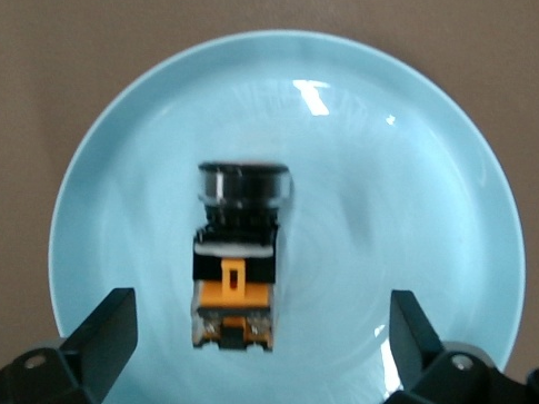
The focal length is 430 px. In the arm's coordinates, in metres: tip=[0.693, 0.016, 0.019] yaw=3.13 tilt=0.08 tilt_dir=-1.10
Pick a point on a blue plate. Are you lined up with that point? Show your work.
Blue plate: pixel (420, 179)
Spot straight below the gripper: (263, 313)
Error right in the picture ≈ 0.064 m
Error up in the picture ≈ 0.049 m
Picture right, in the arm's axes = (cos(yaw), sin(yaw)) = (cos(3.13), sin(3.13)) = (-1.000, 0.012)
Picture up, in the arm's axes = (-sin(yaw), cos(yaw)) = (-0.012, -1.000)
Move = error right * picture right + error up * picture up = 0.064 * (-1.000, 0.012) + 0.049 * (-0.012, -1.000) = (-0.065, -0.048) m
Goal = tip + move = (0.693, 0.016) + (-0.065, -0.048) = (0.628, -0.032) m
Distance to move = sqrt((-0.065)^2 + (-0.048)^2) = 0.081 m
Lined up (within 0.02 m)? 0.081 >= 0.02, so no
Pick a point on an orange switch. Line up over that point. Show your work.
Orange switch: pixel (237, 263)
Spot straight below the gripper: (263, 313)
Error right in the picture ≈ -0.007 m
Error up in the picture ≈ 0.023 m
Picture right, in the arm's axes = (cos(yaw), sin(yaw)) = (cos(3.13), sin(3.13)) = (-1.000, 0.012)
Picture up, in the arm's axes = (-sin(yaw), cos(yaw)) = (-0.012, -1.000)
Move = error right * picture right + error up * picture up = -0.007 * (-1.000, 0.012) + 0.023 * (-0.012, -1.000) = (0.007, -0.023) m
Goal = tip + move = (0.693, 0.016) + (0.007, -0.023) = (0.700, -0.007) m
Distance to move = sqrt(0.007^2 + (-0.023)^2) = 0.024 m
Lined up before the move (within 0.02 m)? 0.024 >= 0.02, so no
